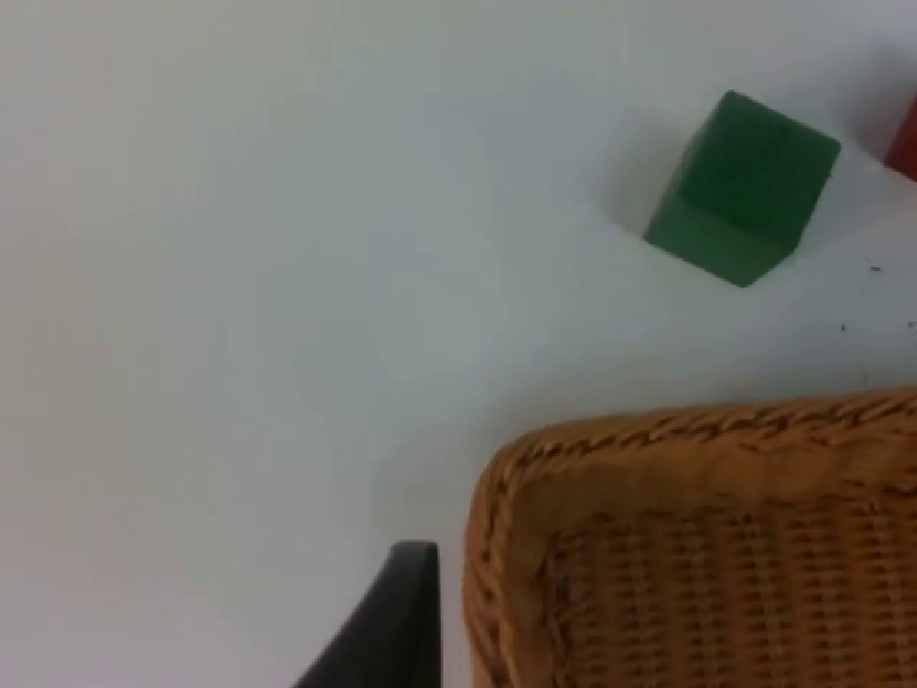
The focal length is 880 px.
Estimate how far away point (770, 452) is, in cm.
30.0
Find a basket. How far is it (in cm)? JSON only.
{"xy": [718, 545], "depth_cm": 33.7}
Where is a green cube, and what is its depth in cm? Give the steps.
Position in the image: (737, 207)
Edges: (706, 270), (782, 114)
Size in pixels = √((782 - 706)² + (270 - 114)²) = 174 px
Physical size ≈ 6.6 cm
Distance from the camera = focal length × physical size / size in pixels = 880 × 6.6 / 174 = 33.4 cm
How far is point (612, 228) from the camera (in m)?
0.37
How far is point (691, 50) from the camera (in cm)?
39.4
